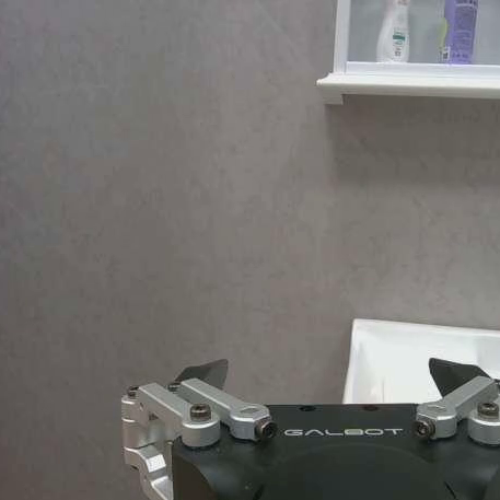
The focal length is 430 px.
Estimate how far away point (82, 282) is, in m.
0.830
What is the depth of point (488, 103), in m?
0.670
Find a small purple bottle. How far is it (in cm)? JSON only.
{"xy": [460, 26], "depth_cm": 59.4}
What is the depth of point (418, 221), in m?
0.722
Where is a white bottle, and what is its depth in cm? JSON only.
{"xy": [394, 38], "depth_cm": 60.6}
